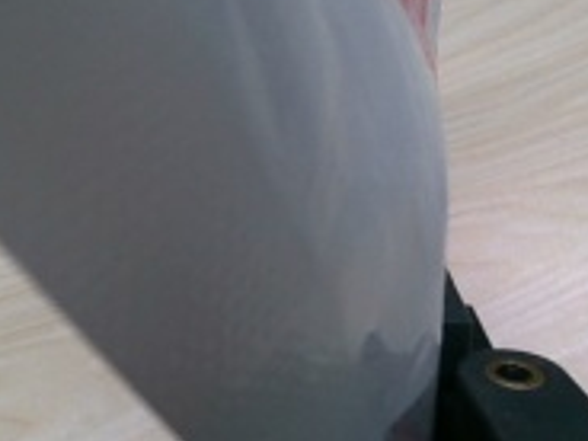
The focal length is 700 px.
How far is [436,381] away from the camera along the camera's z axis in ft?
0.253

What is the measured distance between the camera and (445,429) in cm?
7.6

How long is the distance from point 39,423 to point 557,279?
0.153 m

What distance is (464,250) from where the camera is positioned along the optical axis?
21.3 centimetres

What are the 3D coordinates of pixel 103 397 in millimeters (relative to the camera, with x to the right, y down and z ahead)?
(-54, 50, 195)

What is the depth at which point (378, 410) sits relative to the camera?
0.220 ft

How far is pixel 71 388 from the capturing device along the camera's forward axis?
0.652 feet

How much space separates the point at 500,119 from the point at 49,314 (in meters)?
0.171

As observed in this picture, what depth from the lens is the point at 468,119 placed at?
0.847 feet

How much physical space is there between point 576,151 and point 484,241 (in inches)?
2.09

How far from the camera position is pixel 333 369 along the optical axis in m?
0.061

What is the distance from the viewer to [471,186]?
0.762 ft

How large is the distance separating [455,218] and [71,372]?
0.418 ft

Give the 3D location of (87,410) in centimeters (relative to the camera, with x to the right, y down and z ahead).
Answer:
(-5.8, 5.3, 19.3)

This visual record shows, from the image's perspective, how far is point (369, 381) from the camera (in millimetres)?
65

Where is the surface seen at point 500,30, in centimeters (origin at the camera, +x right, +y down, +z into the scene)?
(8.8, -8.0, 29.8)
